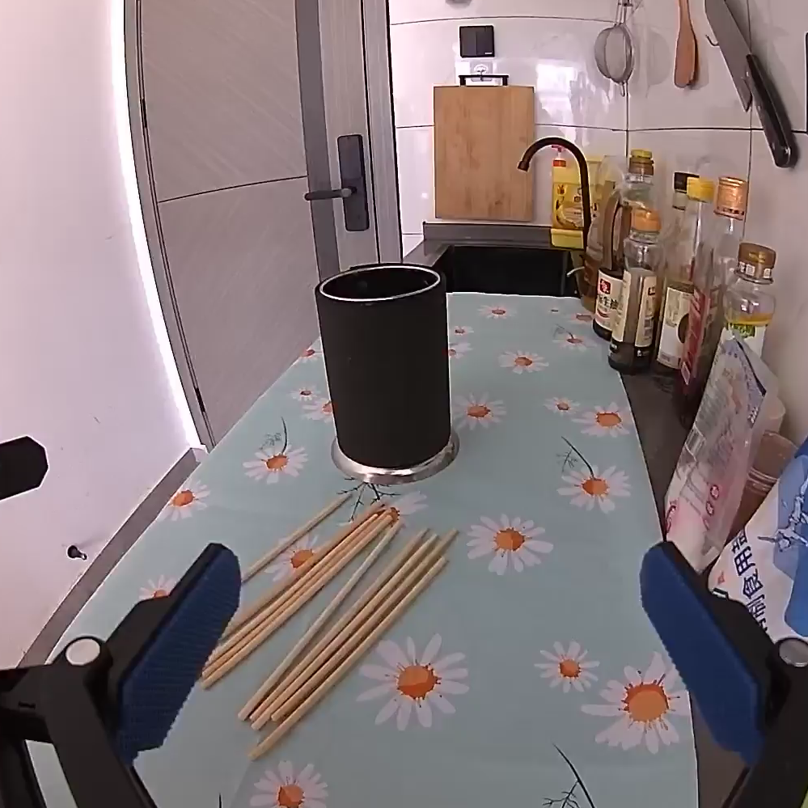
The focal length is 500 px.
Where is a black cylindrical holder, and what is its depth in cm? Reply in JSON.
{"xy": [381, 315], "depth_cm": 35.7}
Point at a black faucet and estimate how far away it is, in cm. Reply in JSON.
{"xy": [552, 141], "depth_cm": 93.7}
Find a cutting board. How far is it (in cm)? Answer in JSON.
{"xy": [484, 129], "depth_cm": 109.4}
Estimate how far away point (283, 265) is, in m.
1.440
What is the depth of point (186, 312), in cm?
159.5
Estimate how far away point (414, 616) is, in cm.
30.4
